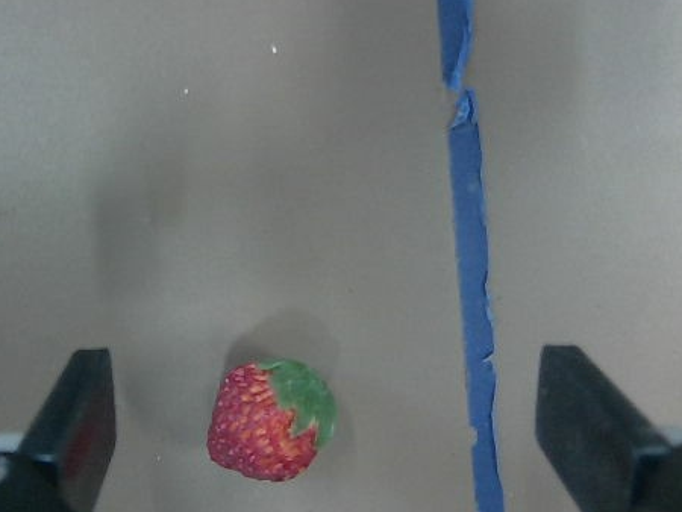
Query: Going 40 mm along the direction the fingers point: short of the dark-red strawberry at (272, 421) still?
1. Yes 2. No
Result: 2
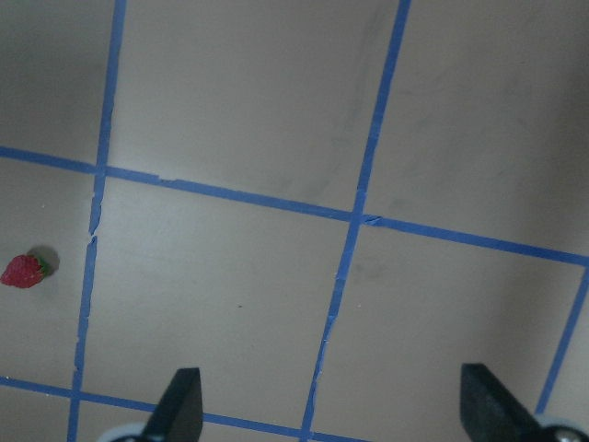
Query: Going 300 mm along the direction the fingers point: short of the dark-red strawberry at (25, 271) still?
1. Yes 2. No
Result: 2
